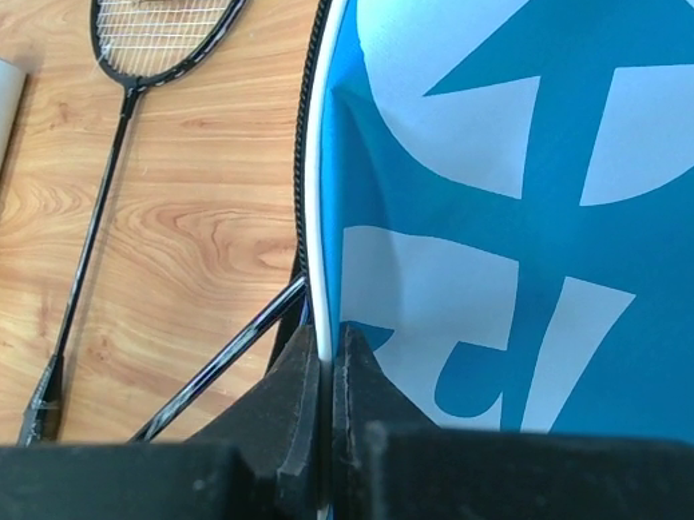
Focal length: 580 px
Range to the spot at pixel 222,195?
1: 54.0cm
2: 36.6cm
2
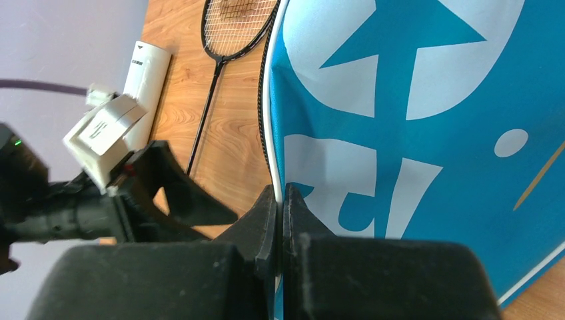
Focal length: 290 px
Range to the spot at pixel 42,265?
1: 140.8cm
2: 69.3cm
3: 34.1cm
2
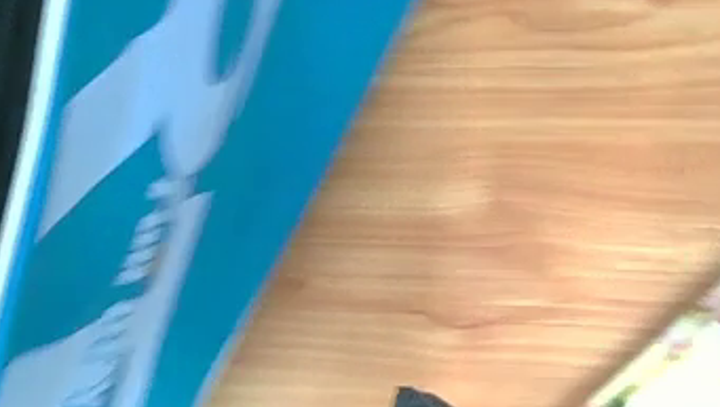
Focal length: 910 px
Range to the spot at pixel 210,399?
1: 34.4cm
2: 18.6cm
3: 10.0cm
1
